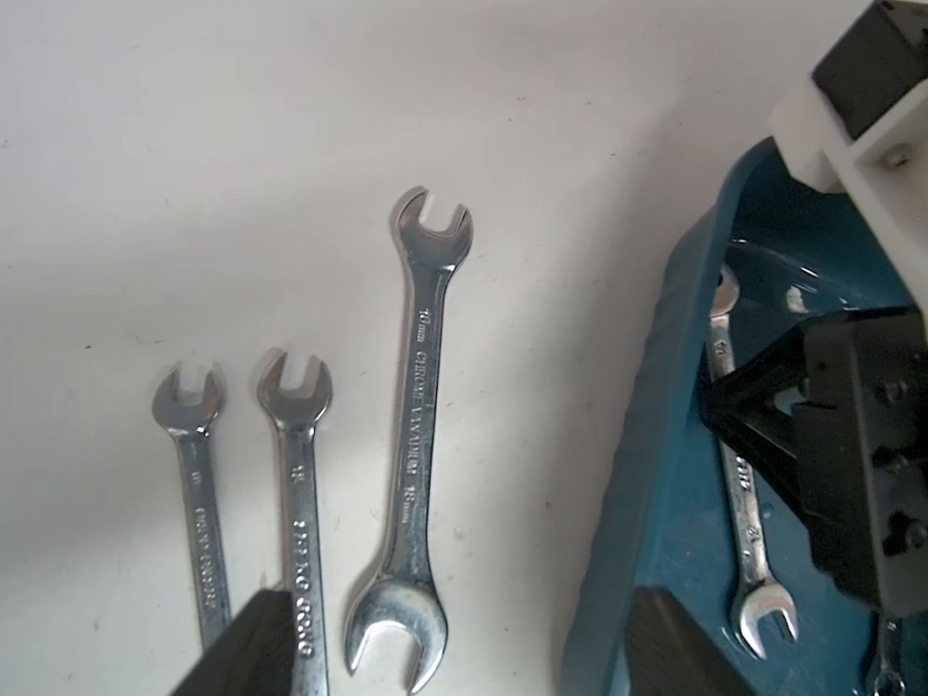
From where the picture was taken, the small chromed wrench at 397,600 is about 0.201 m away.
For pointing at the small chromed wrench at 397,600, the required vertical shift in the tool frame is down.
